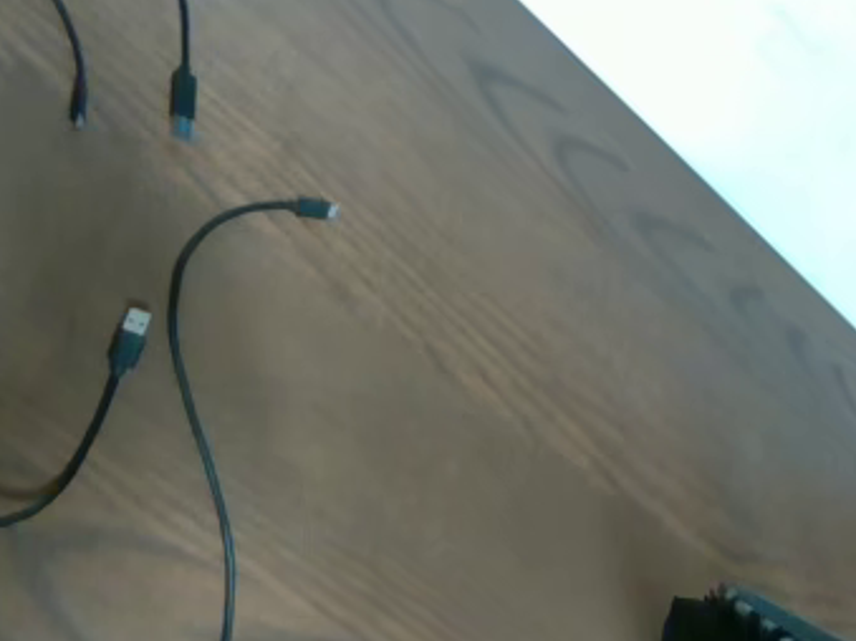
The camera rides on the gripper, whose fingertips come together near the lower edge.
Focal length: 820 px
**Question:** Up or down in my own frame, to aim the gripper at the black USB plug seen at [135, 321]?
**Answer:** Move down.

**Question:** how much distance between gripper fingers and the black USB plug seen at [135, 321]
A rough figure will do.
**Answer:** I'd put it at 353 millimetres.

